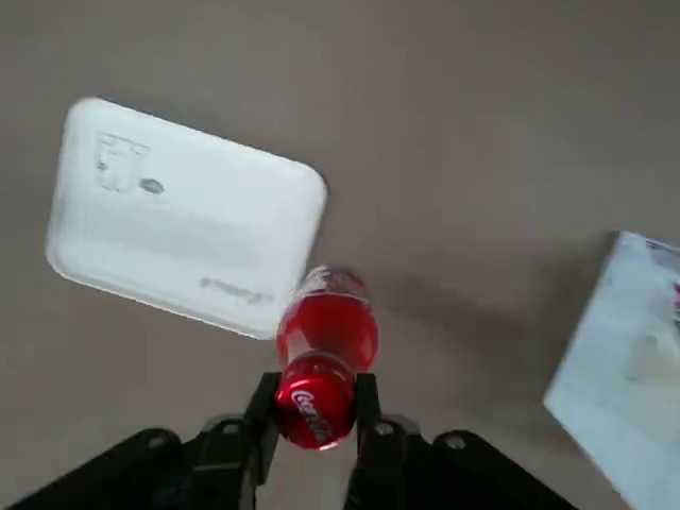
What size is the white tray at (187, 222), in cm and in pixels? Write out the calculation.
Physical size ≈ 31.6 cm
Opposite edges: (57, 180), (306, 259)
Size in the image = √((306 - 57)² + (259 - 180)²) = 261 px
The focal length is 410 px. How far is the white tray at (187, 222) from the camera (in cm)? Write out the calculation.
Distance from the camera = focal length · physical size / size in the image = 410 · 31.6 / 261 = 49.6 cm
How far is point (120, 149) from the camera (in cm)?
48.5
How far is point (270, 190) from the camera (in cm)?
48.6
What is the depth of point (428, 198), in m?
0.485
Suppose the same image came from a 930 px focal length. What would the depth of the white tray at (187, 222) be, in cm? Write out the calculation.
Distance from the camera = focal length · physical size / size in the image = 930 · 31.6 / 261 = 112.6 cm
